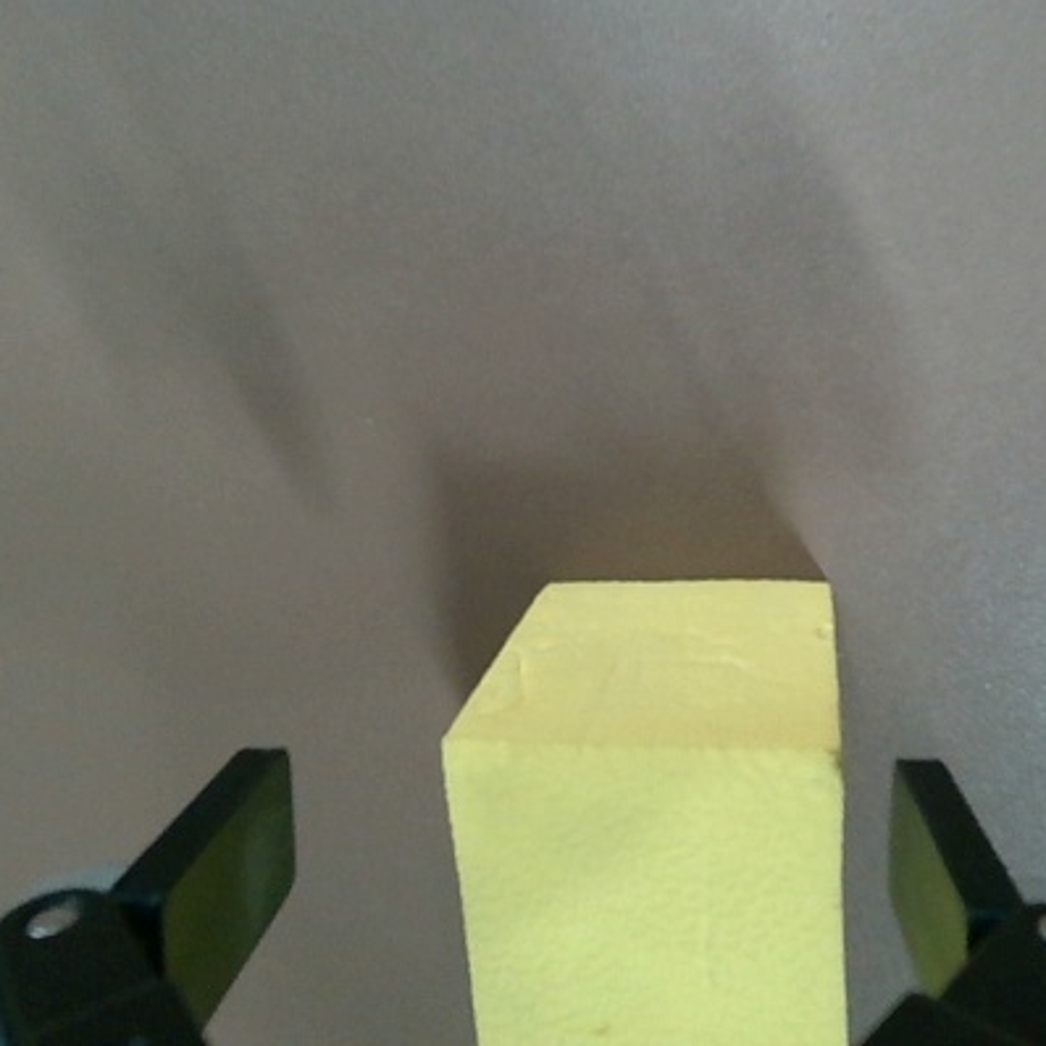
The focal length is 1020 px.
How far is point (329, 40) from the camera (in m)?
0.20
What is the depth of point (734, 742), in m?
0.15
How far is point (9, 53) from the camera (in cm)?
20.6
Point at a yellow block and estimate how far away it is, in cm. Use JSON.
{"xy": [645, 745], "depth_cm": 15.0}
